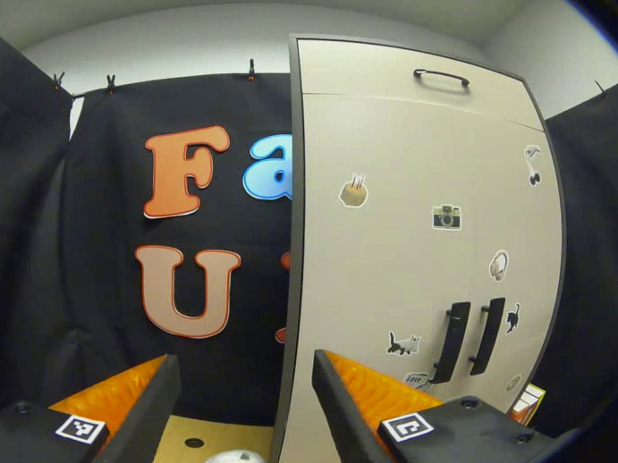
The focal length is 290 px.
the depth at the spot at (158, 421)? Answer in a sentence.

I'd say 0.08 metres.

How far into the scene is the spot at (312, 415), counting from the camera? Answer in a sentence.

The spot at (312, 415) sits about 0.38 metres away.

how far is it the spot at (355, 187) to the spot at (0, 229)
Tell me briefly.

Roughly 0.88 metres in a straight line.

Is the spot at (376, 249) less than 0.84 metres out from the lens?

Yes.

In three-dimensional space, how far apart are the spot at (310, 372) and the spot at (201, 345)? Answer in a sentence.

They're about 0.56 metres apart.

